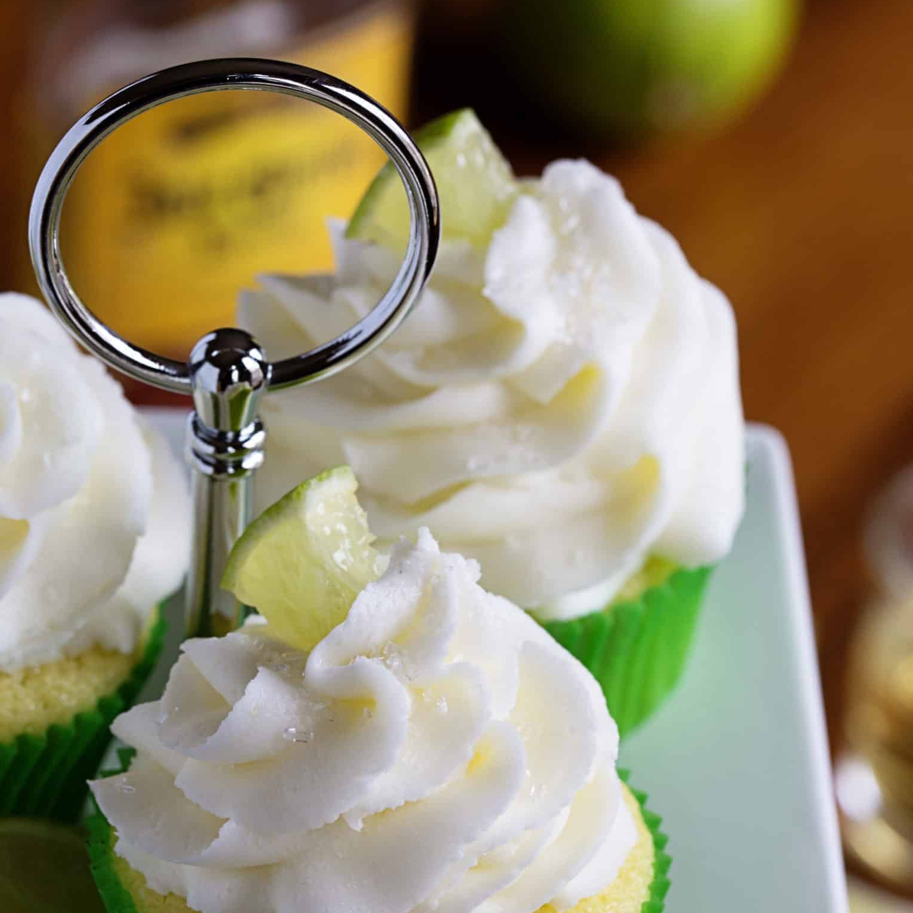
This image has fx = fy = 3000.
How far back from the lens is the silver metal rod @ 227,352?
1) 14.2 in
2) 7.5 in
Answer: 1
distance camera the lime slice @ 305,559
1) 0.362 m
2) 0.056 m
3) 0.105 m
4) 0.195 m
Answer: 1
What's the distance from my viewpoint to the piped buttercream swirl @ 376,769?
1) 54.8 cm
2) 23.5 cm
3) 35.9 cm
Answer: 3
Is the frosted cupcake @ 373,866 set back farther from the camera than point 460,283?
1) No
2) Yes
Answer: 1
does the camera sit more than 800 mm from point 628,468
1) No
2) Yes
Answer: 1
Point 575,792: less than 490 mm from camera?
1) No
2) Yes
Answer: 2
